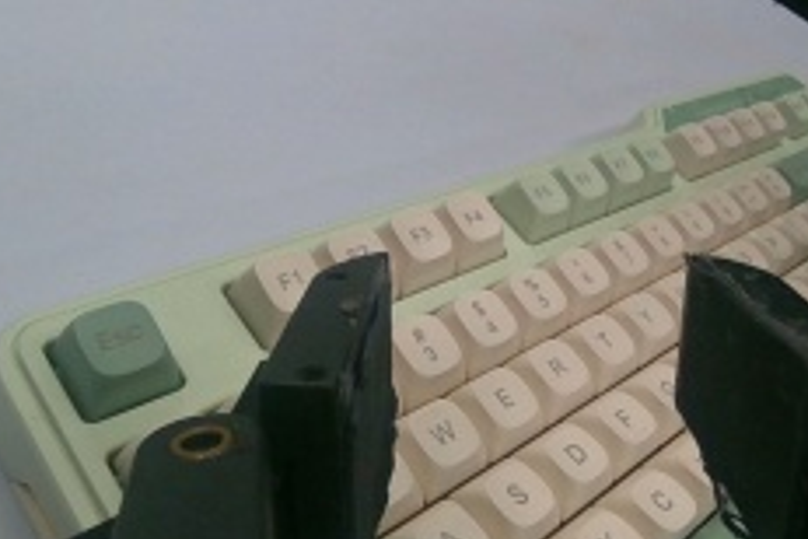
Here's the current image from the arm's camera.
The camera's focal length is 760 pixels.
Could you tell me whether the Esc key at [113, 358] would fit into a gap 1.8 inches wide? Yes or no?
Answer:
yes
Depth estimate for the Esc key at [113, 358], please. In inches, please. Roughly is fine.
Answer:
The depth is 5 inches.
